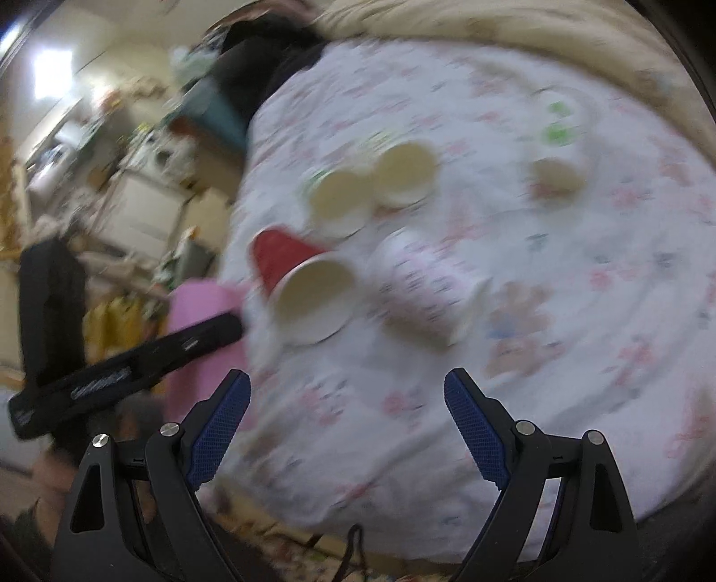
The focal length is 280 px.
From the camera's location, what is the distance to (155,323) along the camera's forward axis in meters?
1.754

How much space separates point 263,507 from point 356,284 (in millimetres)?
271

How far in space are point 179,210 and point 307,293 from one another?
9.144 feet

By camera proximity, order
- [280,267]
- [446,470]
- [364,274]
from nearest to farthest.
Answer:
[446,470]
[280,267]
[364,274]

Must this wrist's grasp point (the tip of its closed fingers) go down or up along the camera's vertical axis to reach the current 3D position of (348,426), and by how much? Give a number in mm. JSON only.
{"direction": "down", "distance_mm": 74}

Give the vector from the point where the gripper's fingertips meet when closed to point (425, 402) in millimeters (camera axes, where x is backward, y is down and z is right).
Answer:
(-66, 44, 60)

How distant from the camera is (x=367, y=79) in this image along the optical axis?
15.49 inches

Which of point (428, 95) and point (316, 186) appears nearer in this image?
point (316, 186)

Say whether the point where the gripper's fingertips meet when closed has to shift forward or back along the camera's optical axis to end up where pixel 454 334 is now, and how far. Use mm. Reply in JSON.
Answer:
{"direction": "forward", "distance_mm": 40}

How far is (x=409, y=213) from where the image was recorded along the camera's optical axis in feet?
0.863

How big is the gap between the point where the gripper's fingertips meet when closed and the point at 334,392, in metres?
0.122

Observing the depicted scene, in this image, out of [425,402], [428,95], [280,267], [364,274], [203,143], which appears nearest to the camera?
[425,402]

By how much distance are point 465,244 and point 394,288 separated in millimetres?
90

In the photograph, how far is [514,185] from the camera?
0.207 metres

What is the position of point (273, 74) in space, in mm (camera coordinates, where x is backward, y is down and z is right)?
(-696, -775, -256)

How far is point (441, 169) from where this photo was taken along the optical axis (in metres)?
0.256

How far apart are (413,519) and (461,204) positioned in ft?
0.903

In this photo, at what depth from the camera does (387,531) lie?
16.3 cm

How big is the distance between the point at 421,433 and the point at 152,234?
2.734 meters

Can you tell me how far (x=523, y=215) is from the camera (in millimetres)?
195

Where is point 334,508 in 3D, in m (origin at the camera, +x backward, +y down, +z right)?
(-0.185, 0.179, -0.011)

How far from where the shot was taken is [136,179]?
1858 mm

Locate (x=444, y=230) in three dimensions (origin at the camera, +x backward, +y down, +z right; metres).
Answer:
(-0.238, -0.062, 0.090)

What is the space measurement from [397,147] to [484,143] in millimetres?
114

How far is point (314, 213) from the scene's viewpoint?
25.8 centimetres

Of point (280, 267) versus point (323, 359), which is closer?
point (280, 267)

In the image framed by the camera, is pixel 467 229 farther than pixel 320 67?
No
